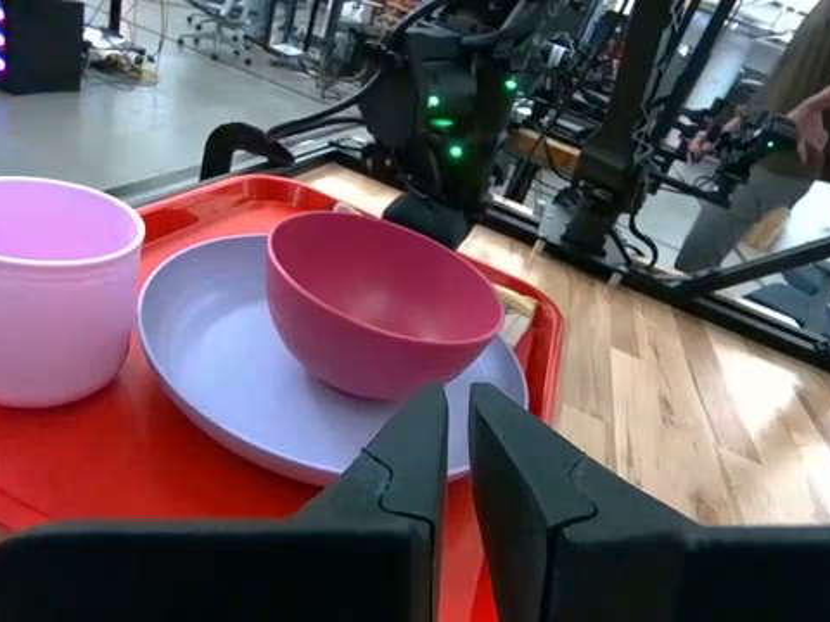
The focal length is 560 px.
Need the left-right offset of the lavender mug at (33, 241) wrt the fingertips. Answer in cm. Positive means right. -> -21.0
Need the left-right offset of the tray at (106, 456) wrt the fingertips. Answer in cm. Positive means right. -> -15.9
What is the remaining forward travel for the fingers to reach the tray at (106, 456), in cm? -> 13.4
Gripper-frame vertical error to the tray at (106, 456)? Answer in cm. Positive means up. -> -10.1
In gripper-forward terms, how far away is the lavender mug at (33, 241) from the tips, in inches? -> 7.6
